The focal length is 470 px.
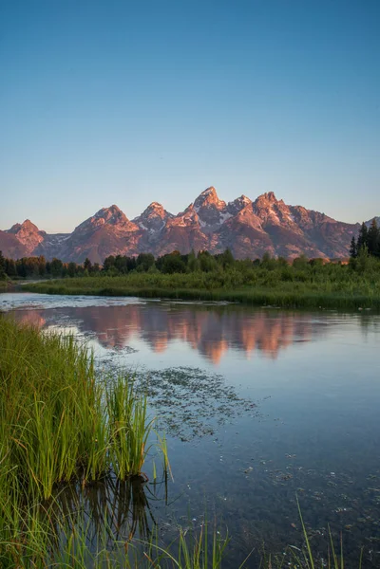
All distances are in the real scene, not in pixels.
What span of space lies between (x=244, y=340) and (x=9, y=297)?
115 ft

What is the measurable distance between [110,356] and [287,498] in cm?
905

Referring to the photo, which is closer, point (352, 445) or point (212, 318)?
point (352, 445)

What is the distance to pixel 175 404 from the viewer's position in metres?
8.42

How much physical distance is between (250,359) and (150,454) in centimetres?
708

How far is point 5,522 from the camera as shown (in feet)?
11.3

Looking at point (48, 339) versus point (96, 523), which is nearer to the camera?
point (96, 523)

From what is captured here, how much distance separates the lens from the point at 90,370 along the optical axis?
6.96m

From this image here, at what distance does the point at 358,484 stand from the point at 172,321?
1759 centimetres

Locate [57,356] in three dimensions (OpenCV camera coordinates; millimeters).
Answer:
(-2135, 1156, 7508)

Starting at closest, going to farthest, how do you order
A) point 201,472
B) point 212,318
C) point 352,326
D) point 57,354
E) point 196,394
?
point 201,472
point 57,354
point 196,394
point 352,326
point 212,318

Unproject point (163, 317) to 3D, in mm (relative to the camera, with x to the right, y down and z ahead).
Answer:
(-1399, 1755, 24953)

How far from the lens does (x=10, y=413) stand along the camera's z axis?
523cm

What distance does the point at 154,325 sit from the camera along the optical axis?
2125 centimetres

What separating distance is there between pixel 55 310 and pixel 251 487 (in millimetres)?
26298

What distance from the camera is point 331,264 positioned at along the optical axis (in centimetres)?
4466

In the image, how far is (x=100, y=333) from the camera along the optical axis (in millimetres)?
18750

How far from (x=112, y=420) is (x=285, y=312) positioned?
2140 cm

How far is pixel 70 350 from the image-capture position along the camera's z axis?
8211 mm

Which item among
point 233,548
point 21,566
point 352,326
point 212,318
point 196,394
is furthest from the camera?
point 212,318

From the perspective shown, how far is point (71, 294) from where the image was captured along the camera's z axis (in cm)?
5266

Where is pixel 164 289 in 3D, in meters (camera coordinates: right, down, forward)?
(-2.44, 0.51, 45.09)

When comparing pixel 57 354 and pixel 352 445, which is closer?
pixel 352 445
